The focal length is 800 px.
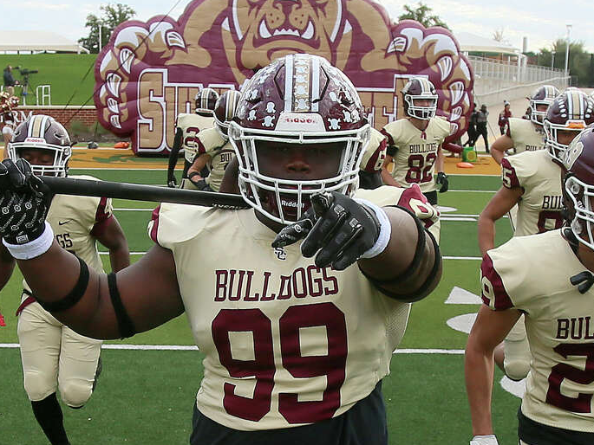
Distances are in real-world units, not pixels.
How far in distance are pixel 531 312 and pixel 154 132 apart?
18116mm

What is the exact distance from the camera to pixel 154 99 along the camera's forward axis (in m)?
19.9

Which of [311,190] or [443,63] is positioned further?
[443,63]

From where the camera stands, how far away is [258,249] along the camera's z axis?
2.22 metres

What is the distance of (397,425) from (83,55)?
54.4 meters

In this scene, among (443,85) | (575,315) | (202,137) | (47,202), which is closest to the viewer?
(47,202)

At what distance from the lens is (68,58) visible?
53161 mm

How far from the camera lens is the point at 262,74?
2235 mm

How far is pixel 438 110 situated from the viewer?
63.5 feet

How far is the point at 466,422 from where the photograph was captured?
194 inches

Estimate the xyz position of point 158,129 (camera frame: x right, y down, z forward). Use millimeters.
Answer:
(-3437, -2314, 20167)

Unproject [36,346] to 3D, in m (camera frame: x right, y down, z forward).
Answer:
(-1.36, 0.65, 4.27)

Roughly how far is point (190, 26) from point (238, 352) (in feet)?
60.7

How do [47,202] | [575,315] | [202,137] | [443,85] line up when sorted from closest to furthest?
1. [47,202]
2. [575,315]
3. [202,137]
4. [443,85]

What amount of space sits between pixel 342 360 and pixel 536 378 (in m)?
1.03

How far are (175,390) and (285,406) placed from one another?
345 cm

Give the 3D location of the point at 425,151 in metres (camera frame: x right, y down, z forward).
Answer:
(1.30, -0.73, 8.12)

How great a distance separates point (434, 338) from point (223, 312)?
461 cm

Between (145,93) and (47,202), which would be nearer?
(47,202)

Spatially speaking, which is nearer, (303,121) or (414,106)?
(303,121)

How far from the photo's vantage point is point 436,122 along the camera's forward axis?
8502 mm

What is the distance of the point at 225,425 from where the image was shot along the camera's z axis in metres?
2.27

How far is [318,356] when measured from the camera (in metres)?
2.21
